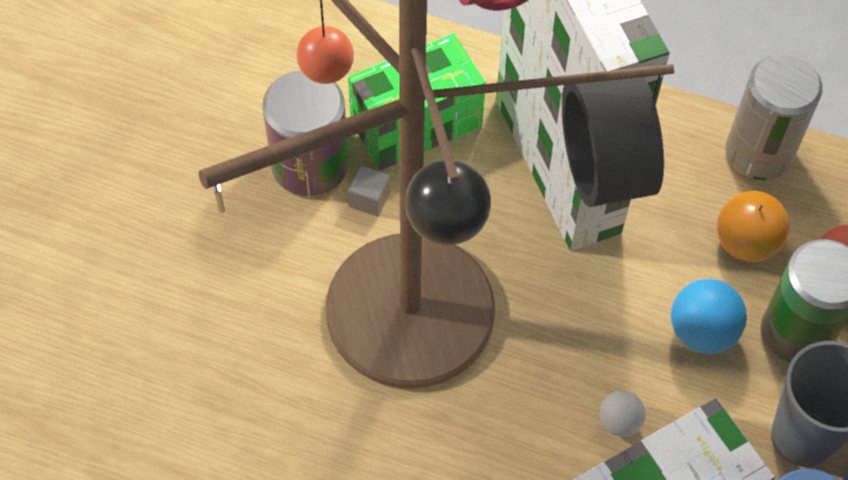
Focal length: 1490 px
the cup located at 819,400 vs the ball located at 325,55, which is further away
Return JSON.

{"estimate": "cup"}

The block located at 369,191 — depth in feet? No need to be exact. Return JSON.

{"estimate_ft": 5}

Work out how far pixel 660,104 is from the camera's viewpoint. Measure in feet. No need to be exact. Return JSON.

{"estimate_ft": 5}

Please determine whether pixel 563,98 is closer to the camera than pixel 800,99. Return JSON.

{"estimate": true}

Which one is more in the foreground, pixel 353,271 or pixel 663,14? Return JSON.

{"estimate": "pixel 353,271"}

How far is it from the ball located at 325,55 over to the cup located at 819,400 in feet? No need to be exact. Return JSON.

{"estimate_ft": 2}

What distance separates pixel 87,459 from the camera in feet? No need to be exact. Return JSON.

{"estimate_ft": 4}

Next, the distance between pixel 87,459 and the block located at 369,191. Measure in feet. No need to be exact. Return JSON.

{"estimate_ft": 1}

